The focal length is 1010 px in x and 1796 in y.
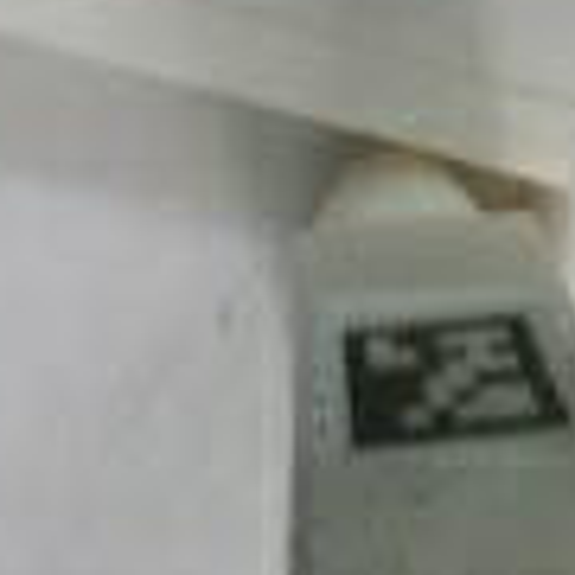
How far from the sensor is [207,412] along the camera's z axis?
0.161 metres

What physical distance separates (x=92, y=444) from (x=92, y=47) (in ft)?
0.148

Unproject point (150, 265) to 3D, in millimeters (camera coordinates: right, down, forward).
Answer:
(-21, -2, 159)

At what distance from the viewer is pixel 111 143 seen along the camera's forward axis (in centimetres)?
15.6

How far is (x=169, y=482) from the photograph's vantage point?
16.3 centimetres

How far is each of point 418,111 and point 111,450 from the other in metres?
0.061

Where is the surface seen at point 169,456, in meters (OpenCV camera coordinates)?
(-0.018, 0.015, 0.162)

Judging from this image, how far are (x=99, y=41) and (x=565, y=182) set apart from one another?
0.061m

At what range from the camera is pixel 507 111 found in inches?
5.08

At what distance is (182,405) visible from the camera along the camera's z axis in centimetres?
16.1

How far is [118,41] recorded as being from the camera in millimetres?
129

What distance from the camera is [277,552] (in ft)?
0.537

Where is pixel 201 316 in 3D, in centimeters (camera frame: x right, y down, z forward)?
(-1.3, 0.2, 15.9)

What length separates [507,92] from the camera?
0.422 feet

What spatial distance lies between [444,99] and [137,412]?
59 millimetres

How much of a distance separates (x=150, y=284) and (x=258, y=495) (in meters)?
0.025

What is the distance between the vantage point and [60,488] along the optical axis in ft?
0.535
